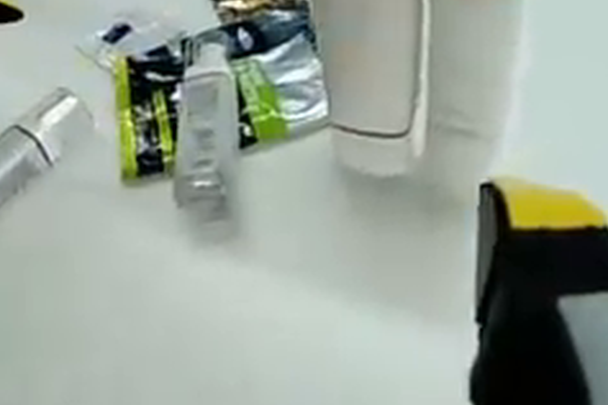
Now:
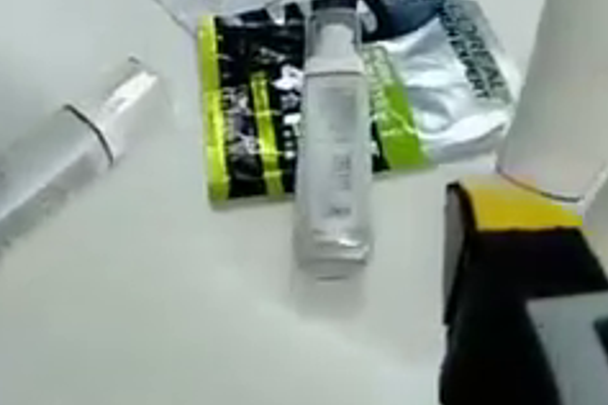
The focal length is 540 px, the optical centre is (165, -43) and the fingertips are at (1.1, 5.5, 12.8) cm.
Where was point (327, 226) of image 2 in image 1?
[192, 174]
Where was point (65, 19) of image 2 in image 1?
[13, 72]
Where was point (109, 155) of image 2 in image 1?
[46, 157]
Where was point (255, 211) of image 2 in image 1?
[158, 185]
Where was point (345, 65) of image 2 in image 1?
[212, 69]
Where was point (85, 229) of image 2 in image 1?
[33, 213]
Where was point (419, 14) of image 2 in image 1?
[287, 31]
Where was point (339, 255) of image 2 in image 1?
[203, 193]
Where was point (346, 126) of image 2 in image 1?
[210, 109]
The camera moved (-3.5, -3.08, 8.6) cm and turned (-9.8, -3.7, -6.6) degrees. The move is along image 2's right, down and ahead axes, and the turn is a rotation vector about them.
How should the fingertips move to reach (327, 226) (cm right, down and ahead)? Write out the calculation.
In image 1: (192, 174)
Lens distortion: too large to triangulate
Depth ~ 16.1 cm
Right of the camera ~ 5.5 cm
Down from the camera ~ 9.2 cm
From the fingertips = (right, down, depth) - fingertips = (5.5, 9.2, 16.1) - (1.1, 5.5, 12.8) = (4.4, 3.7, 3.3) cm
If I closed now, would that point be between the fingertips? no
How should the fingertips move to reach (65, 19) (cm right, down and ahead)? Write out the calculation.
In image 1: (13, 72)
Lens distortion: too large to triangulate
Depth ~ 33.5 cm
Right of the camera = (x - centre x) * depth / focal length = (65 - 165) * 33.5 / 540 = -6.2 cm
Down from the camera = (y - centre y) * depth / focal length = (19 - (-43)) * 33.5 / 540 = 3.8 cm
From the fingertips = (right, down, depth) - fingertips = (-6.2, 3.8, 33.5) - (1.1, 5.5, 12.8) = (-7.3, -1.7, 20.7) cm
If I closed now, would that point be between the fingertips? no
